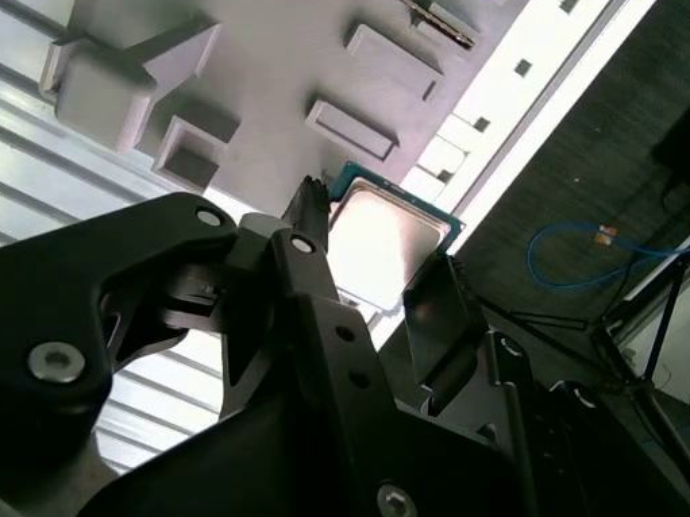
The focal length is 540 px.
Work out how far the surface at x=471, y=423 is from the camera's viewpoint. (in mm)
Its depth is about 104 millimeters.
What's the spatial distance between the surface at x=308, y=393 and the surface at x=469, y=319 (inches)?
About 2.4 inches apart.
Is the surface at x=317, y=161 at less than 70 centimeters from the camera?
yes
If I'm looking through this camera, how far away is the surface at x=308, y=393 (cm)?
Roughly 7.9 centimeters from the viewpoint.
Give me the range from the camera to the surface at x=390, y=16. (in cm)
The depth is 30.3 centimeters.
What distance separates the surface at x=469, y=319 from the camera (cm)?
It's about 12.7 centimeters away.
